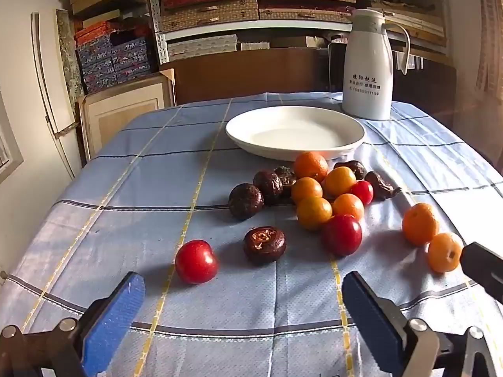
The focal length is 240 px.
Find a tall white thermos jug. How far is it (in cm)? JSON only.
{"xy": [368, 65], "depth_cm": 45.0}
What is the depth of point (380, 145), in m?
0.41
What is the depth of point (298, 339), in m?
0.16
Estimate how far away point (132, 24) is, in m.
1.19
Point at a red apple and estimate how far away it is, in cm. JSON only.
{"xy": [342, 234], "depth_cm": 20.7}
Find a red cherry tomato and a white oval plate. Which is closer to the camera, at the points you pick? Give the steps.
Red cherry tomato: at (194, 263), depth ≈ 19.5 cm
White oval plate: at (284, 132), depth ≈ 45.3 cm
Depths: 19.5 < 45.3
Closer to the camera: red cherry tomato
